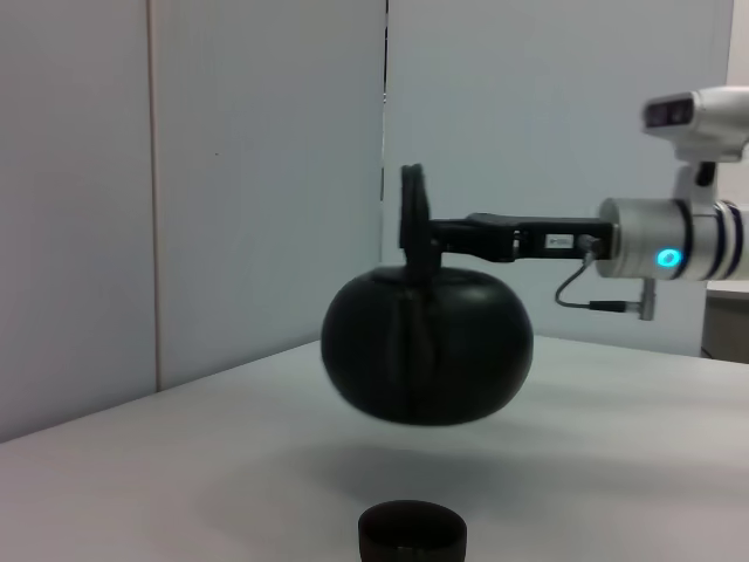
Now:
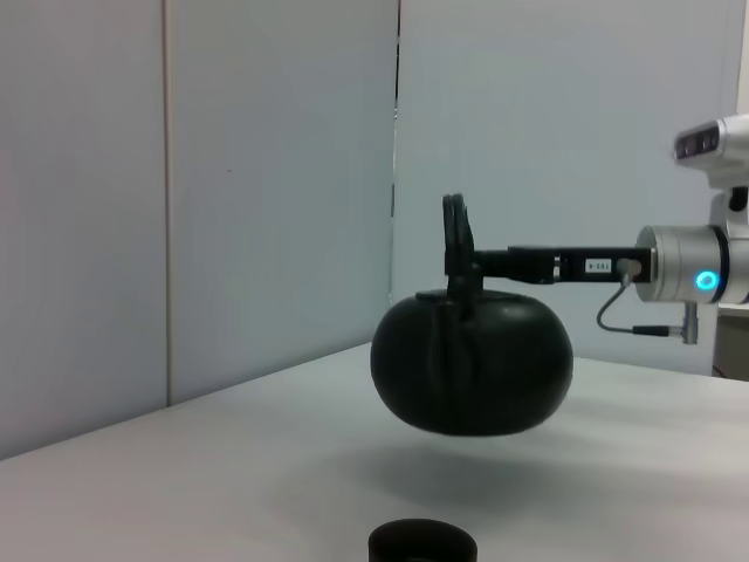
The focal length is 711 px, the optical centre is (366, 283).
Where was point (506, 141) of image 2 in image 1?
[493, 125]
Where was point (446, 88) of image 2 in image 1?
[433, 72]
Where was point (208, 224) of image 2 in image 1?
[195, 209]
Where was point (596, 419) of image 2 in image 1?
[582, 401]
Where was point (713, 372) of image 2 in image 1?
[701, 354]
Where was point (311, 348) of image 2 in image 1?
[300, 333]
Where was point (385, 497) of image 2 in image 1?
[374, 479]
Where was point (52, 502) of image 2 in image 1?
[41, 489]
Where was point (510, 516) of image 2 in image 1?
[498, 497]
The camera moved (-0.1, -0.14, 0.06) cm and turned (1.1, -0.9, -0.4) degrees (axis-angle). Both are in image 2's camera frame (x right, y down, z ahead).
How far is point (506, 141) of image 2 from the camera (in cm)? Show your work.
In image 1: (493, 125)
Lens distortion: small
Corrected for the turn = (493, 125) rotated by (-1.1, 0.9, 0.4) degrees = (505, 140)
Shift in x = 505 - 506 = -1 px, too small to triangulate
Depth ~ 87.7 cm
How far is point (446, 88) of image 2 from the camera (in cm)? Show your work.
In image 1: (433, 72)
Lens distortion: small
Corrected for the turn = (433, 72) rotated by (-1.1, 0.9, 0.4) degrees = (445, 87)
Shift in x = 445 - 446 = -1 px, too small to triangulate
Depth ~ 90.6 cm
